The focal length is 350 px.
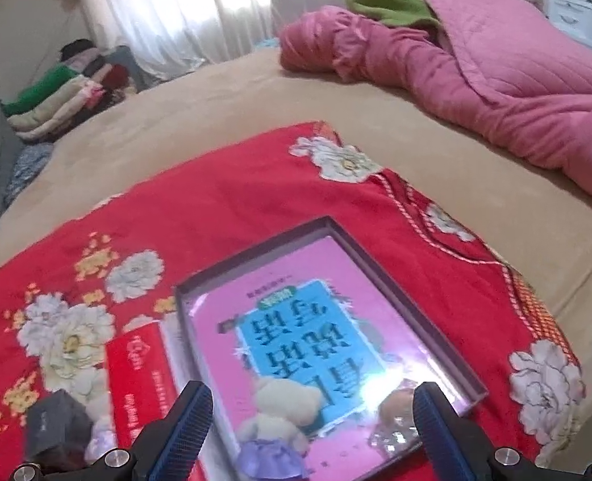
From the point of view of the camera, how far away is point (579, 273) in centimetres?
33.9

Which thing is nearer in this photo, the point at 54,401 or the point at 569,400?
the point at 569,400

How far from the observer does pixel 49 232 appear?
723mm

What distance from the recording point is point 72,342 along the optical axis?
0.432 m

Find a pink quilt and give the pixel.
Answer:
(522, 93)

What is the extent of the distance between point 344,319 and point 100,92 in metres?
1.945

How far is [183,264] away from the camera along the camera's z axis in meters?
0.504

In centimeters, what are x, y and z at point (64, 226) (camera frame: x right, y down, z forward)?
(-52.2, -5.2, 67.0)

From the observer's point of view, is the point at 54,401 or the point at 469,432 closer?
the point at 469,432

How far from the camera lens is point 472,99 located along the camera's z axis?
23.62 inches

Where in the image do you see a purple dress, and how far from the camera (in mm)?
[272,465], 236 mm

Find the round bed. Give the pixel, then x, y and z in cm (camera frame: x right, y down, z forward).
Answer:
(221, 93), at (-26.6, -52.8, 115.8)

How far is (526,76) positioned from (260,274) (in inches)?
25.45

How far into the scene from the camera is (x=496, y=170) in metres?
0.532

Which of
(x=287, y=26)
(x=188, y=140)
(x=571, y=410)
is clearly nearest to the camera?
(x=571, y=410)

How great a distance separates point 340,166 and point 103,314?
17.69 inches

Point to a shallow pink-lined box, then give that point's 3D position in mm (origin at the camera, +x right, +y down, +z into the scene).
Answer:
(454, 360), at (145, 107, 283)

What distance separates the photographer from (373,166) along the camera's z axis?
580 mm

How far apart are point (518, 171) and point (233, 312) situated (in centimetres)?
52.0

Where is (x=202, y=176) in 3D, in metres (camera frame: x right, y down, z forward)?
(-0.182, -0.128, 0.666)

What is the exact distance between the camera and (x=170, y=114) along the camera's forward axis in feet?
3.693

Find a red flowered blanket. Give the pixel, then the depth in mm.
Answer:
(238, 201), 581 mm
